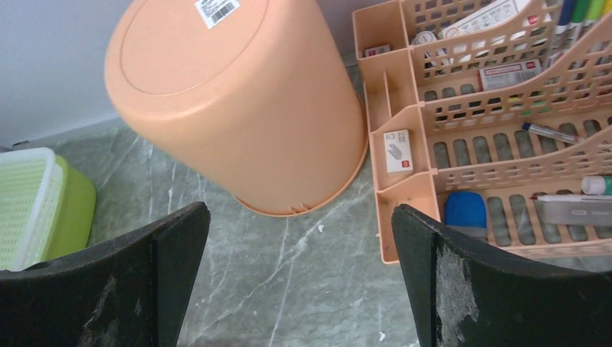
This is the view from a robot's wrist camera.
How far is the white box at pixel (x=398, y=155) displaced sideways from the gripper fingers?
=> 11 cm to the right.
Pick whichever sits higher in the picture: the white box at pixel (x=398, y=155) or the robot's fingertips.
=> The white box at pixel (x=398, y=155).
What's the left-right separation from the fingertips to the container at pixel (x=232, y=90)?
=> 5 cm to the left.
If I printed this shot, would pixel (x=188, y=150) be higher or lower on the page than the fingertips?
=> Higher.
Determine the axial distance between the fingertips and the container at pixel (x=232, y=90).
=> 11 cm.
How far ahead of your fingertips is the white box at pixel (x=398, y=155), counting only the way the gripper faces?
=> 18 cm.
